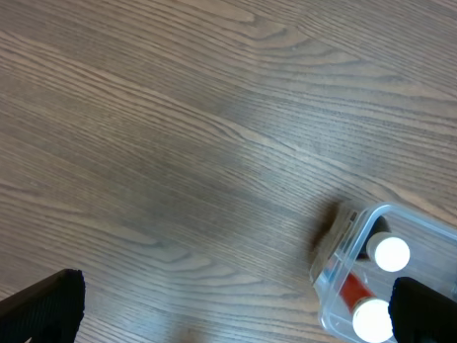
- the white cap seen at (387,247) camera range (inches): 10.4
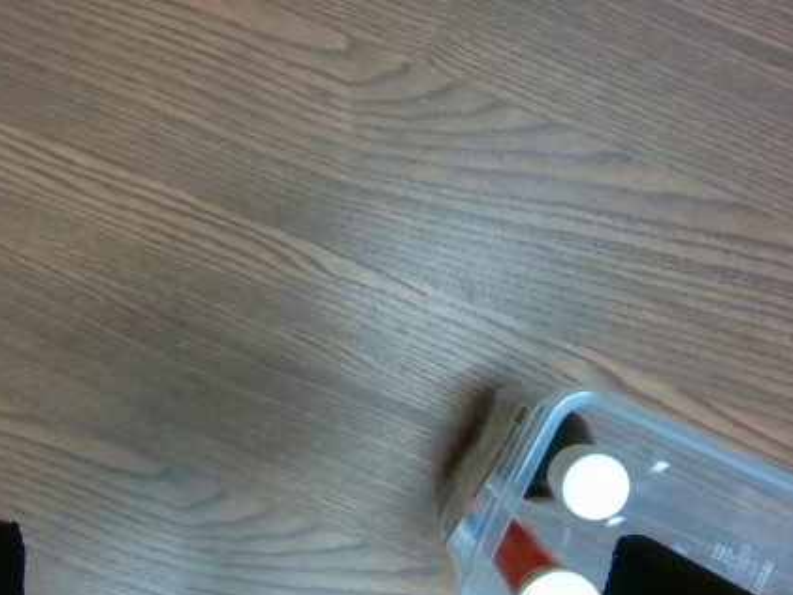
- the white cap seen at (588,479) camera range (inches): 10.4
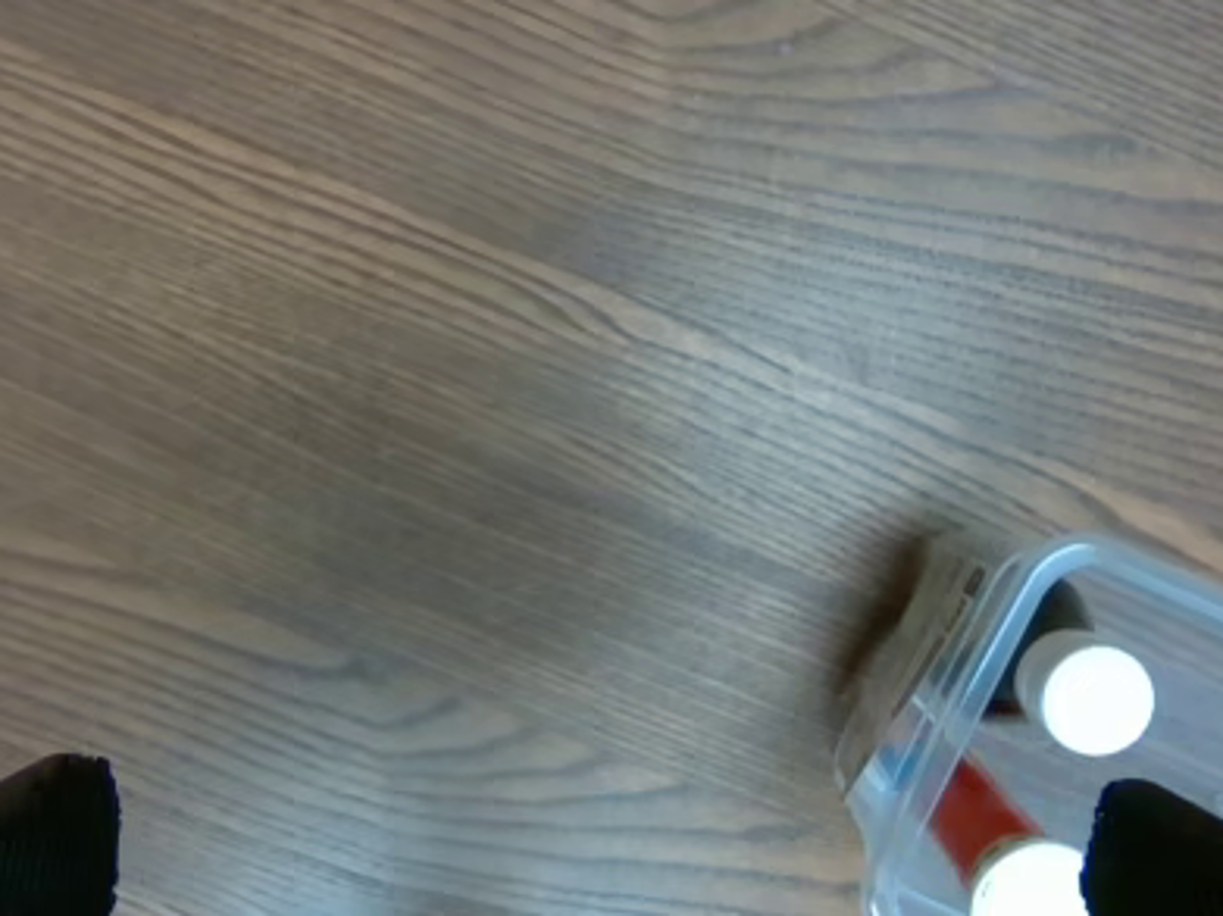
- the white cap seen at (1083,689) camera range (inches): 10.4
